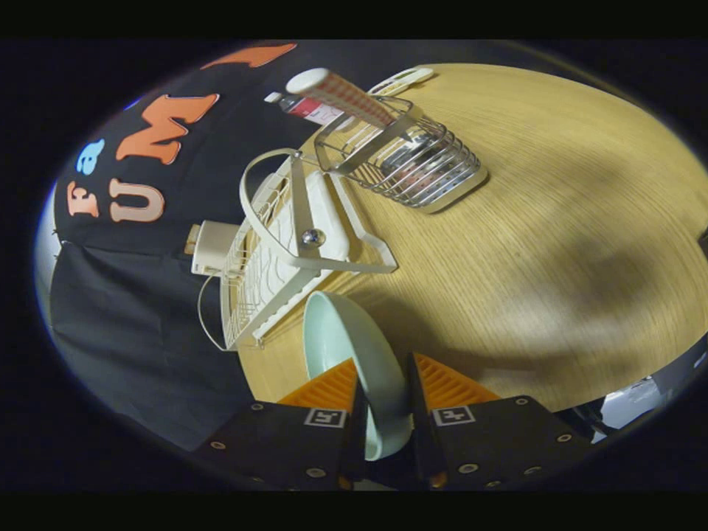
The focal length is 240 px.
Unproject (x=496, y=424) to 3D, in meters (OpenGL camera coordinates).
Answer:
(0.049, -0.065, -0.057)

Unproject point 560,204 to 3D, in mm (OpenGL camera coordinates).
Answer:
(134, 49, -111)

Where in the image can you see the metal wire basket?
(408,158)

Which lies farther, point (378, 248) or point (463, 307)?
point (378, 248)

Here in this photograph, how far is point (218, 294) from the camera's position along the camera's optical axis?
1.081 meters

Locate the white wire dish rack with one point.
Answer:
(283, 243)

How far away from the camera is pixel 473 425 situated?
0.060 meters

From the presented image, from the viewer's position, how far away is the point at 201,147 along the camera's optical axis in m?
0.553

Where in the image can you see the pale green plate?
(348, 346)

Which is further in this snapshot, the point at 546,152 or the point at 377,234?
the point at 377,234

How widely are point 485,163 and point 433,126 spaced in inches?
2.54

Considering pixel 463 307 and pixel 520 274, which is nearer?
pixel 520 274

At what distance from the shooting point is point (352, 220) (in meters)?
0.272

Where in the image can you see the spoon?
[341,96]

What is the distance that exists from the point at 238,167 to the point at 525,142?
78.1cm

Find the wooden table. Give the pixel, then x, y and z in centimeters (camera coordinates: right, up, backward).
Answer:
[563, 221], at (13.2, 3.5, -11.0)

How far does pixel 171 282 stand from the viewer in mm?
944

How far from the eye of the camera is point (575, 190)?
0.101 m

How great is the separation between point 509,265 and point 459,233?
0.168 ft

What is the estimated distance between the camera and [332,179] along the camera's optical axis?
0.329 m

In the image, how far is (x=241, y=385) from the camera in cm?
93.3

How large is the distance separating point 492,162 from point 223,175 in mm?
801
